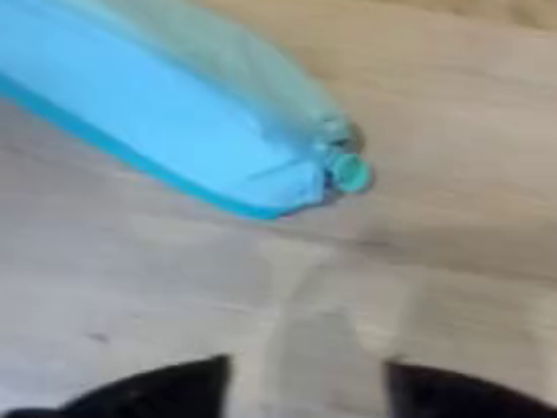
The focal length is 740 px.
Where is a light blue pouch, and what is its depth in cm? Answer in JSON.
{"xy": [132, 67], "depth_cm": 33.9}
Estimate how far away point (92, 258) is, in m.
0.421
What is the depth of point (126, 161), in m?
0.402
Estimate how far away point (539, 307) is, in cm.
41.1
